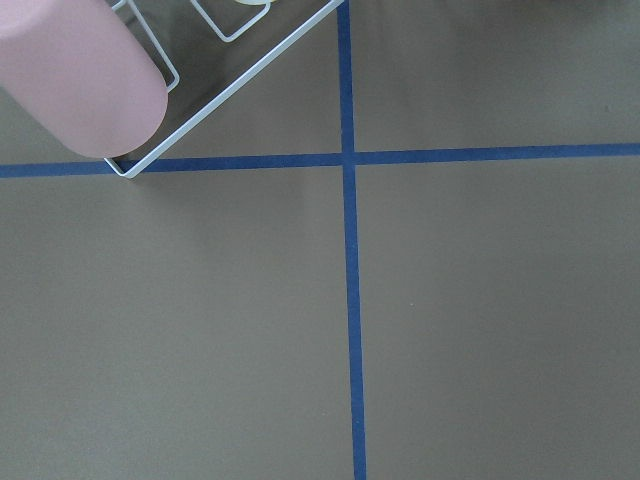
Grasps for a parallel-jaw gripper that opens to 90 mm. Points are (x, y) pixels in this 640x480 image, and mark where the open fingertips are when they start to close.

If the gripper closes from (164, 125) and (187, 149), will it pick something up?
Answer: Yes

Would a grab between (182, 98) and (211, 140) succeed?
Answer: Yes

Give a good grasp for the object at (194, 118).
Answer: [[186, 104], [207, 135]]

